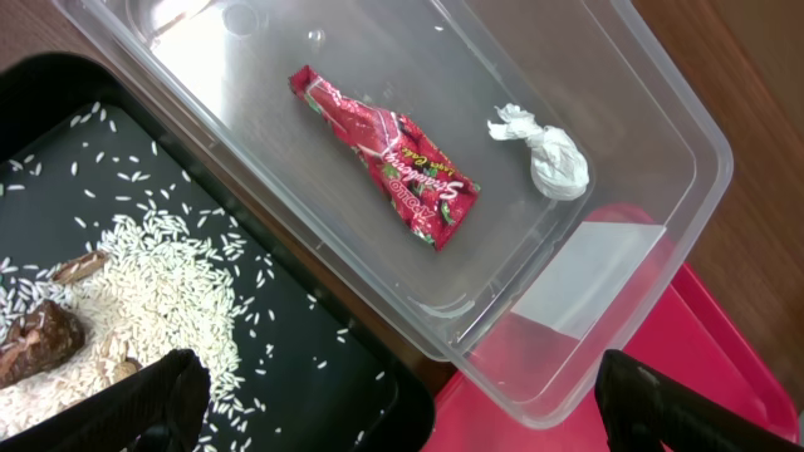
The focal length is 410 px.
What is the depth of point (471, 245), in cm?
27.9
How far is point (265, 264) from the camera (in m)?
0.240
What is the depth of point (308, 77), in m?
0.241
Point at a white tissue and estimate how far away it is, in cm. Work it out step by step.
Location: (559, 168)
Endpoints: (504, 106), (581, 194)
Size in the image = sqrt((581 - 504)^2 + (194 - 106)^2) = 117 px
Actual size ≈ 7.8 cm
Distance = focal length * actual size / size in the image = 410 * 7.8 / 117 = 27.3 cm
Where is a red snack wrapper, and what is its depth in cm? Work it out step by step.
Location: (431, 192)
Endpoints: (304, 68), (460, 223)
Size in the image = sqrt((460 - 304)^2 + (223 - 68)^2) = 220 px
Actual size ≈ 13.4 cm
Distance = focal length * actual size / size in the image = 410 * 13.4 / 220 = 25.0 cm
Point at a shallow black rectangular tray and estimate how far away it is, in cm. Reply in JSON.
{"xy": [331, 403], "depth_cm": 24.8}
